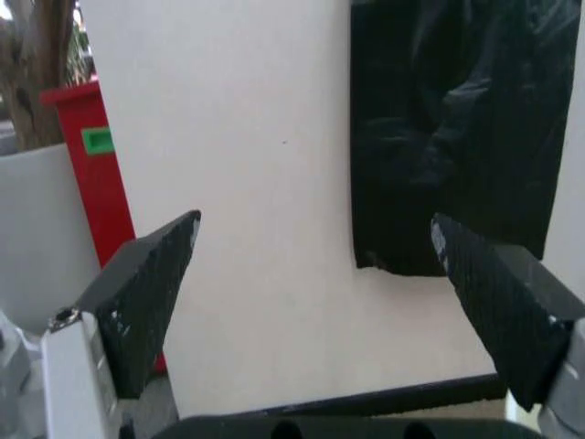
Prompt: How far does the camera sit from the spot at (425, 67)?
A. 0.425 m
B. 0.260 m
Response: A.

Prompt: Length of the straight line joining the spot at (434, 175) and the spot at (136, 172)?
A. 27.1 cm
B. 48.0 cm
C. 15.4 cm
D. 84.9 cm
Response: B.

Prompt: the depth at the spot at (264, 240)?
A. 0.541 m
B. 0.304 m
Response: A.

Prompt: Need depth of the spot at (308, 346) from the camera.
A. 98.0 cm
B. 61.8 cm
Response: B.

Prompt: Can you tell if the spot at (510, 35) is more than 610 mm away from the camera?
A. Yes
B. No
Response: B.

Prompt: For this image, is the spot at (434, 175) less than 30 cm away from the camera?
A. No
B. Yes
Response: A.

